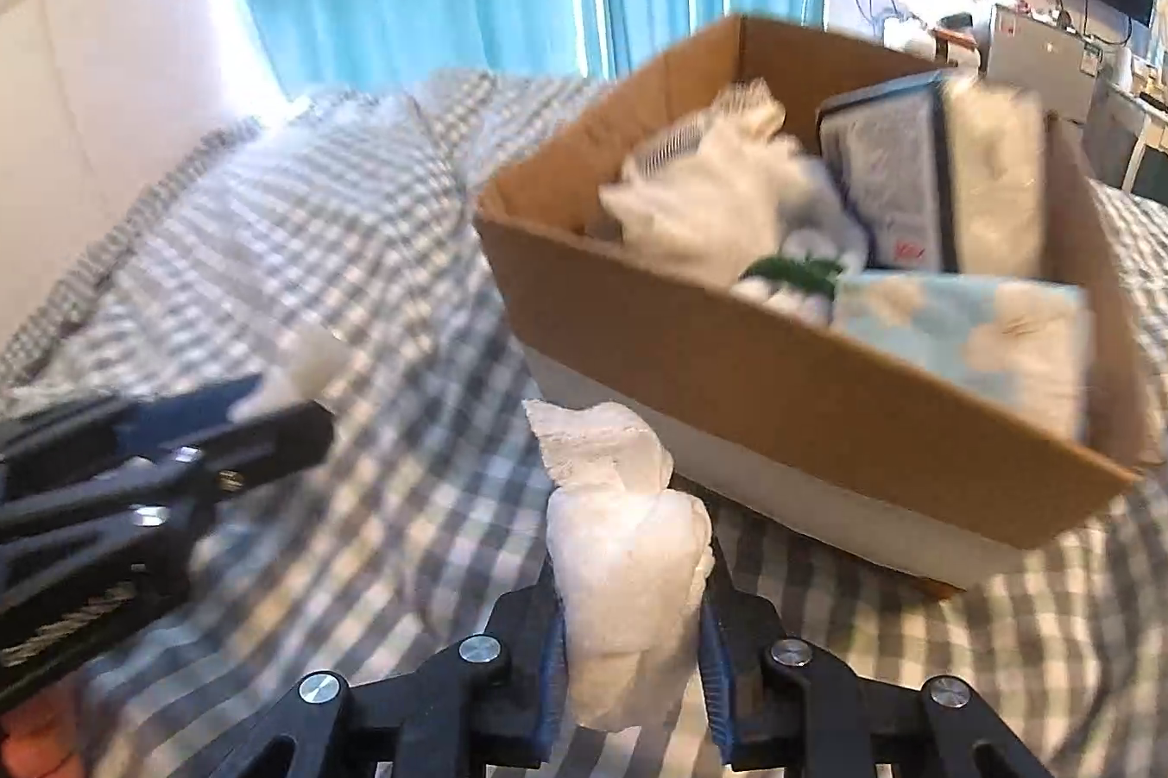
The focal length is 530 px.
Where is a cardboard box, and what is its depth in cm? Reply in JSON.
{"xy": [796, 422], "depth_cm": 11.9}
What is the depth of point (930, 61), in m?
0.19
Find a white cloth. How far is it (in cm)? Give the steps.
Pixel: (628, 542)
Endpoints: (553, 568), (710, 545)
Span in pixels = sqrt((710 - 553)**2 + (568 - 545)**2) = 159 px
True span ~ 2.9 cm
Depth = focal length * true span / span in pixels = 530 * 2.9 / 159 = 9.7 cm
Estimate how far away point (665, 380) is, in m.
0.14
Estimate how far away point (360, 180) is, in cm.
31.3
